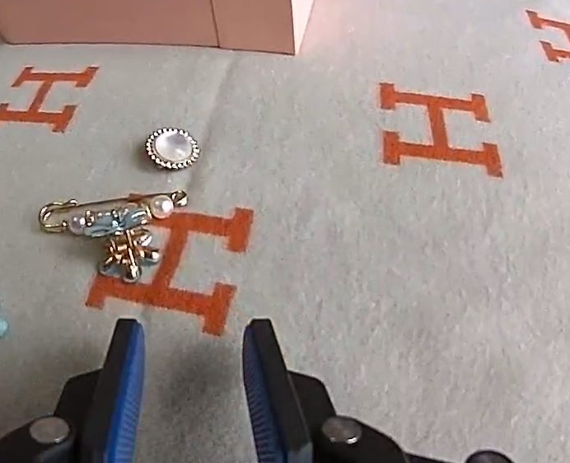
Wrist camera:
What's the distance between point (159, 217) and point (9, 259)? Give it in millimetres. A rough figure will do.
Around 56 mm.
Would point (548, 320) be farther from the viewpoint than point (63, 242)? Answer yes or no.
No.
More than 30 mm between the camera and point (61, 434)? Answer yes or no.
Yes.
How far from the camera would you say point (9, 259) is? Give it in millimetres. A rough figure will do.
Around 158 mm.
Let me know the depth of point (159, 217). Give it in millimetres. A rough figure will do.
Around 166 mm.
